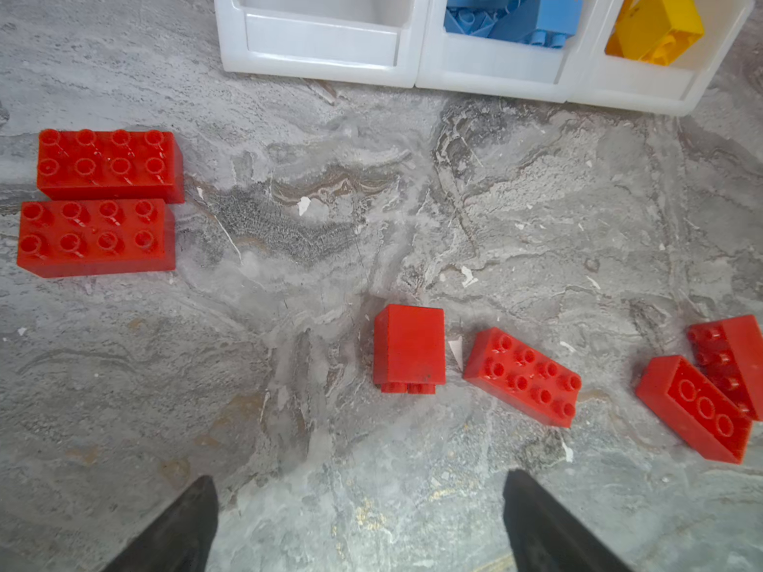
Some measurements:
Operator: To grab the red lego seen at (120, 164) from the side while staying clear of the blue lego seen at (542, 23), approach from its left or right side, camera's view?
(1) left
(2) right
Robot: 1
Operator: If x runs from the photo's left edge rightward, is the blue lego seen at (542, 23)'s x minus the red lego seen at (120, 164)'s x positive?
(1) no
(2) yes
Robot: 2
